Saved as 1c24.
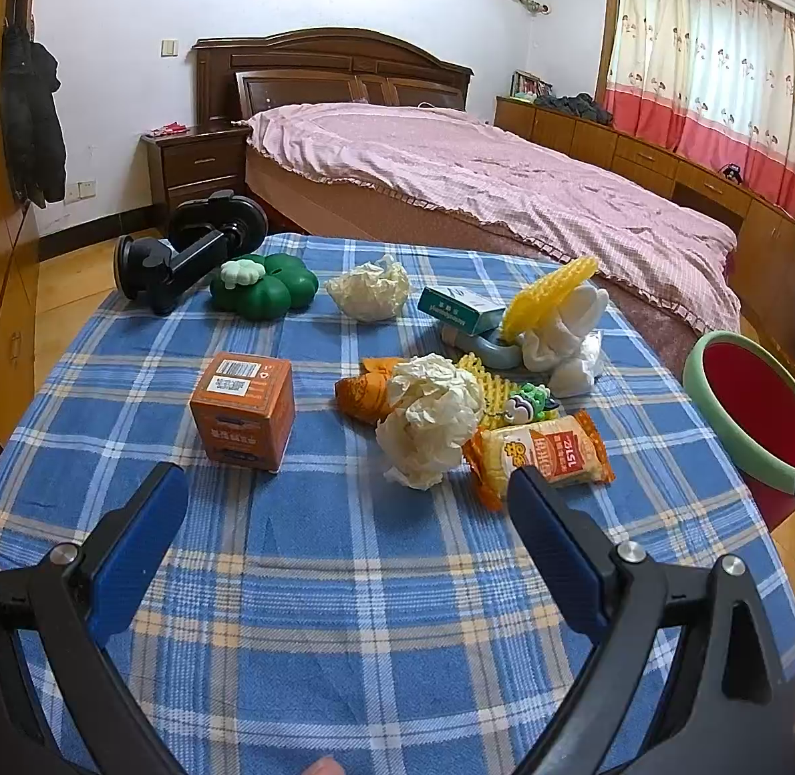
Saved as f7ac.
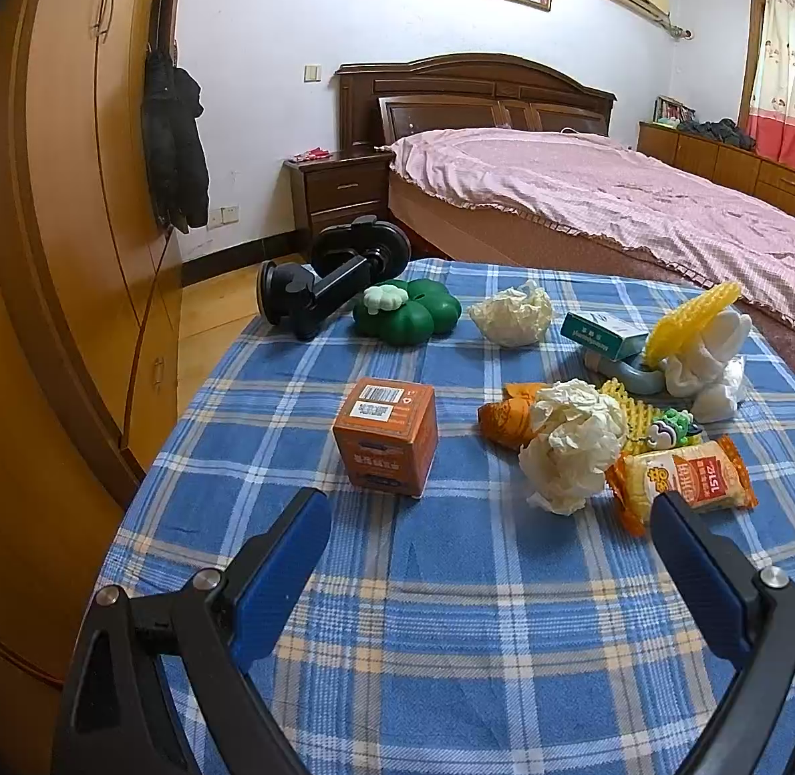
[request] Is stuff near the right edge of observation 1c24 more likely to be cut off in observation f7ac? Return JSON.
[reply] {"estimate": "yes"}
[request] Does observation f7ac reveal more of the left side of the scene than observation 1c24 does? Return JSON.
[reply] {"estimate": "yes"}
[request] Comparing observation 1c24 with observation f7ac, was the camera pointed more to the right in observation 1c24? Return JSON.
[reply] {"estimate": "yes"}
